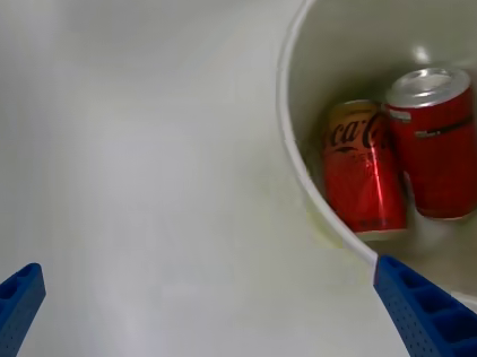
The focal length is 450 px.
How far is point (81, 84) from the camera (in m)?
0.511
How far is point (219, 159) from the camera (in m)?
0.466
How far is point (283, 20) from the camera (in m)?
0.502
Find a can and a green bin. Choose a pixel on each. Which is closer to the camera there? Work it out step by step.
Can: at (438, 145), depth ~ 35.6 cm
Green bin: at (329, 22), depth ~ 27.5 cm
Comparison: 27.5 < 35.6
Answer: green bin
